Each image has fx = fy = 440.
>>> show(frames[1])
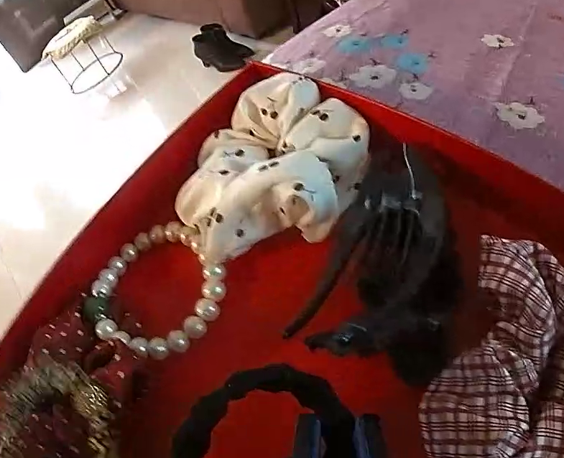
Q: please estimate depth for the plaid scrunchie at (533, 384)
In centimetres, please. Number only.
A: 11.3
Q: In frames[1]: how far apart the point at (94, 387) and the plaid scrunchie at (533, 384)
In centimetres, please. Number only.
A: 15.5
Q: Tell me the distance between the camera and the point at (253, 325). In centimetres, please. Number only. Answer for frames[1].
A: 17.8
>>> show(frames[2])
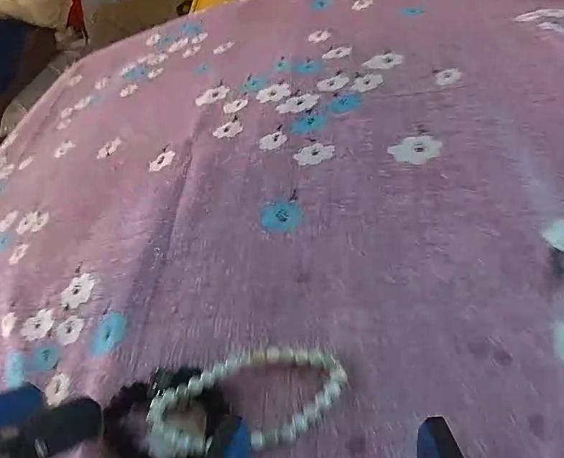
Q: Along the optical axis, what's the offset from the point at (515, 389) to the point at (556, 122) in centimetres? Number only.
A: 7.2
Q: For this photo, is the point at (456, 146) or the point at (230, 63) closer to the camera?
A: point at (456, 146)
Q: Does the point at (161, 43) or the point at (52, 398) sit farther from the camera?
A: point at (161, 43)
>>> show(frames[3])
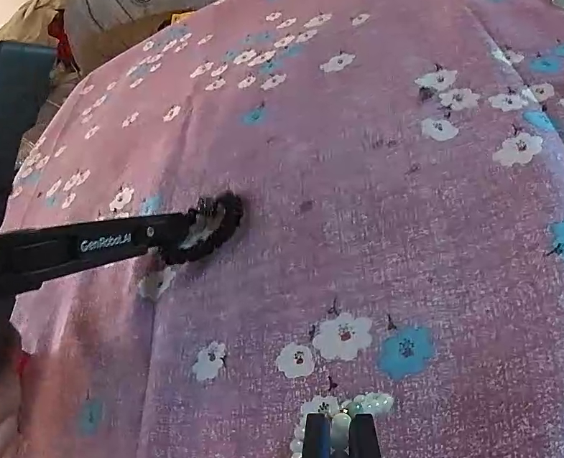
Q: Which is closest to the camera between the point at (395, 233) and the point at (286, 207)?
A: point at (395, 233)
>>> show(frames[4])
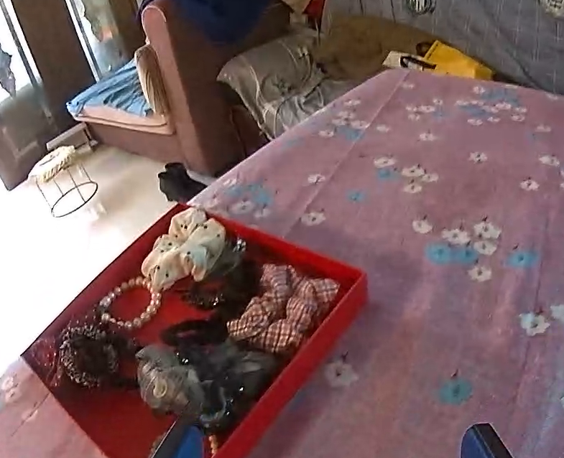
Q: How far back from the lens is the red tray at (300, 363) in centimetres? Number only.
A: 30.3
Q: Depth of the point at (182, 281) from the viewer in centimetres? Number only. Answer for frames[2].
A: 21.2
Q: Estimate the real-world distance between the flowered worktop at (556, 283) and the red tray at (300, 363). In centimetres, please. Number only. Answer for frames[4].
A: 23.4
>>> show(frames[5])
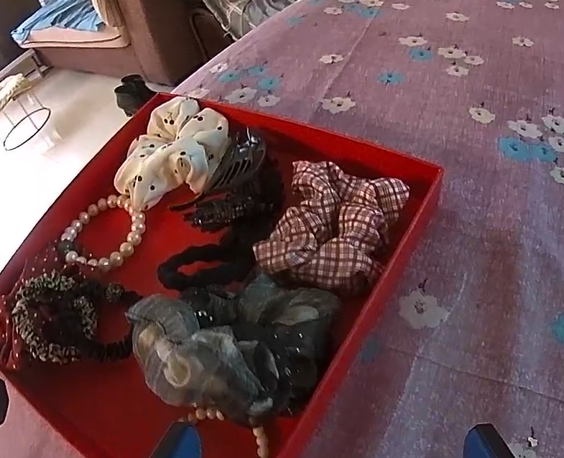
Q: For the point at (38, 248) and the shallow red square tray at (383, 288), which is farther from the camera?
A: point at (38, 248)
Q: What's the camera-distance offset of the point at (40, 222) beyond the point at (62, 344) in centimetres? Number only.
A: 5.9
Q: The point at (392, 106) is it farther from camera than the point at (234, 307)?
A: yes
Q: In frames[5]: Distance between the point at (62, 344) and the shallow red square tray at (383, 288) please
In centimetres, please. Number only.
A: 18.2
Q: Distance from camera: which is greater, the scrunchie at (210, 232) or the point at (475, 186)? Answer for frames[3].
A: scrunchie at (210, 232)
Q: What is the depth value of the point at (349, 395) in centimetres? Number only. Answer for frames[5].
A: 20.7
